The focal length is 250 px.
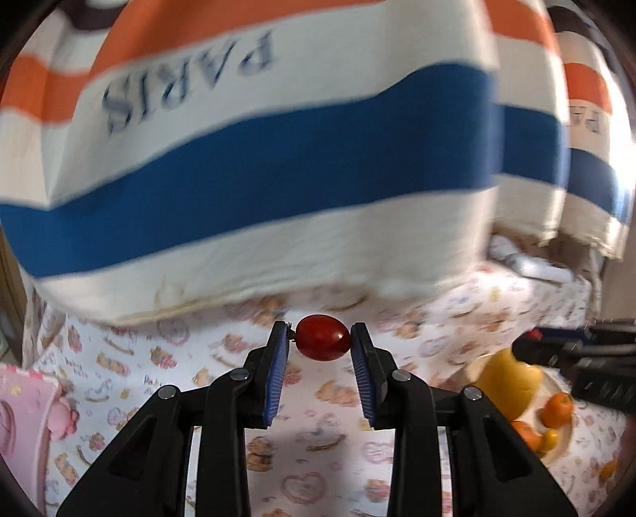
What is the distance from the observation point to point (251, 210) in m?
0.13

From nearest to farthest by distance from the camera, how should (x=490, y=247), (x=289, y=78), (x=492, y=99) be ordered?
(x=492, y=99)
(x=289, y=78)
(x=490, y=247)

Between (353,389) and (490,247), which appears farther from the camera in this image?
(490,247)

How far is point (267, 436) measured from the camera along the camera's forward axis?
0.18 metres

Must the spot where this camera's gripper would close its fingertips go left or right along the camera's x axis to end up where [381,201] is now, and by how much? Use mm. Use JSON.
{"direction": "right", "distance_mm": 32}

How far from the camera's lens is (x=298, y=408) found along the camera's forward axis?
0.22 metres

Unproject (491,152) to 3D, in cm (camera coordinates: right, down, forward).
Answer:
(8.3, -5.4, 8.5)

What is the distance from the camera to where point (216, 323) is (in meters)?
0.20

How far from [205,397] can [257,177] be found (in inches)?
4.38

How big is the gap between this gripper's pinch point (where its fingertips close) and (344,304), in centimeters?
8.2

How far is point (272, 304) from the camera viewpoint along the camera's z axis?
0.669 feet

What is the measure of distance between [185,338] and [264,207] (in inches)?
6.22

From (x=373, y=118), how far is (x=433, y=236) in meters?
0.07

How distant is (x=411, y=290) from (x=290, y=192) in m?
0.08

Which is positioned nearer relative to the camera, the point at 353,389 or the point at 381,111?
the point at 381,111

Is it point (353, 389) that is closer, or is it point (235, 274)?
point (235, 274)

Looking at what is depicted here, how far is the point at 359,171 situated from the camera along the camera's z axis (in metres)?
0.12

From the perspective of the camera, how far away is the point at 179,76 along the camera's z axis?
0.354 ft

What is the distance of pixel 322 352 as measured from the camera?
0.362 ft

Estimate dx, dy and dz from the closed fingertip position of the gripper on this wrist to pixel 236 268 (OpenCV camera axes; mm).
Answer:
(-48, -33, 11)

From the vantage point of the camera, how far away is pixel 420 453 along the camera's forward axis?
1.73 inches

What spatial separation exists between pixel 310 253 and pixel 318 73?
0.11 meters

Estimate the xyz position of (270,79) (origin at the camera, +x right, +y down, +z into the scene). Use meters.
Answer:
(-0.028, -0.111, 0.112)

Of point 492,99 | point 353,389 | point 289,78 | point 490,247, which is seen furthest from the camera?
point 490,247

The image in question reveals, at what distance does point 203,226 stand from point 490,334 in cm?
32.9

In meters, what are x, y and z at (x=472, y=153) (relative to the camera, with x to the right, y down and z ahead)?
(0.069, -0.050, 0.084)

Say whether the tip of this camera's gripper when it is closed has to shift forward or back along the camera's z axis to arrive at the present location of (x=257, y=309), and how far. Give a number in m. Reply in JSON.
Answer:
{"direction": "forward", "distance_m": 0.073}
